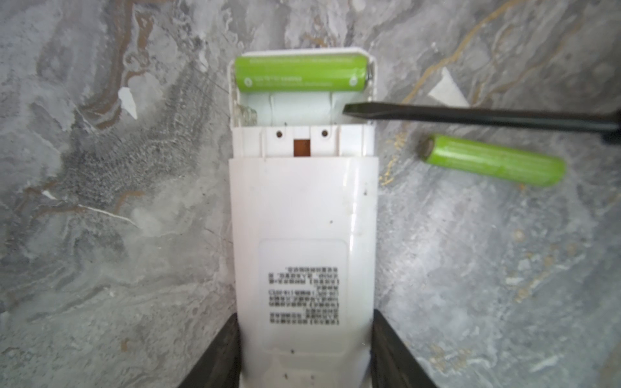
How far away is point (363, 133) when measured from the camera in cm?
7.3

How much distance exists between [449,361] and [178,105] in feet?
0.516

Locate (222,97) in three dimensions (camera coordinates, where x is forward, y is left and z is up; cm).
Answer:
(9.0, 3.4, 4.0)

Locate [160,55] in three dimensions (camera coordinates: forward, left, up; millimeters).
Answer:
(90, 59, 56)

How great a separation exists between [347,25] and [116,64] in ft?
0.319

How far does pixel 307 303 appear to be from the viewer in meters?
0.079

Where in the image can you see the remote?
(302, 218)

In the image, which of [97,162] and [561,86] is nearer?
[561,86]

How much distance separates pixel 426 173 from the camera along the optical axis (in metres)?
0.085

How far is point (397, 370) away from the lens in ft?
0.209

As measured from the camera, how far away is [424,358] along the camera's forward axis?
97 millimetres

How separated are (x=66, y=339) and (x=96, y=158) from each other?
0.320ft

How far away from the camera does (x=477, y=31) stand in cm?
7.6

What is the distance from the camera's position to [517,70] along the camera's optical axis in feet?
0.252

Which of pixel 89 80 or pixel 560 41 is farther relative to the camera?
pixel 89 80

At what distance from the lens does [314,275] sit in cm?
7.7

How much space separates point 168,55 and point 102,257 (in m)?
0.095
